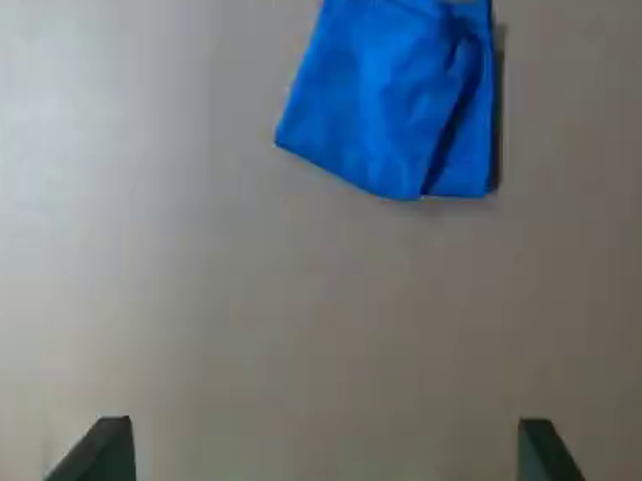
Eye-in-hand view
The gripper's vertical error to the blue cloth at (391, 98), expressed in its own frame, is 8.9 centimeters up.
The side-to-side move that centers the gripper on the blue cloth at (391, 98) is 2.6 centimeters to the right.
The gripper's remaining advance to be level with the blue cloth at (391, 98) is 32.5 centimeters.
